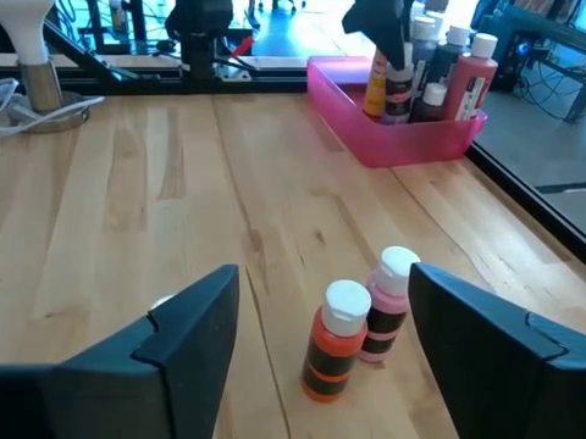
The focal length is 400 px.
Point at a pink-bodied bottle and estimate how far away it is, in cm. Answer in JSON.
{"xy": [388, 279], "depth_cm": 25.7}
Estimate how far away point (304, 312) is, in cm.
34.1
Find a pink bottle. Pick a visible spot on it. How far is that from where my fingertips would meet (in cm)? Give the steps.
Where the fingertips would meet: pixel (333, 284), depth ~ 10.9 cm
Pink bottle: pixel (475, 66), depth ~ 49.3 cm
Ahead = object depth - fingertip depth = 49.3 - 10.9 = 38.4 cm
Right of the fingertips ~ 21.5 cm
Down from the fingertips ~ -20.6 cm
Total distance = sqrt(ahead**2 + right**2 + down**2) = sqrt(38.4**2 + 21.5**2 + (-20.6)**2) = 48.6 cm
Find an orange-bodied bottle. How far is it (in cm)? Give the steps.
Pixel: (337, 339)
Edge pixels: (311, 335), (361, 347)
Span in the image = sqrt((361 - 311)**2 + (347 - 335)**2) = 51 px
True span ~ 3.1 cm
Depth = focal length * true span / span in the image = 400 * 3.1 / 51 = 24.3 cm
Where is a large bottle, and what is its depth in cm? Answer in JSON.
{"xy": [448, 53], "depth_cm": 52.8}
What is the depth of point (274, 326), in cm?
32.7
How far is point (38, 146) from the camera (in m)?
0.493
